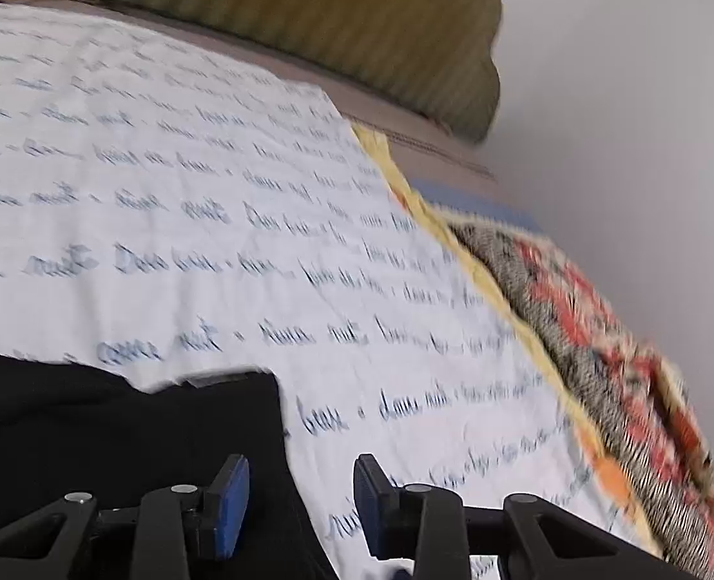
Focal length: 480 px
Which is closest to the camera between the black pants at [17, 437] and pixel [593, 477]?
The black pants at [17, 437]
What's the distance from my viewpoint to pixel [96, 44]?
49 cm
how far behind pixel [28, 312], depth-wise, is pixel [296, 165]?
36 cm
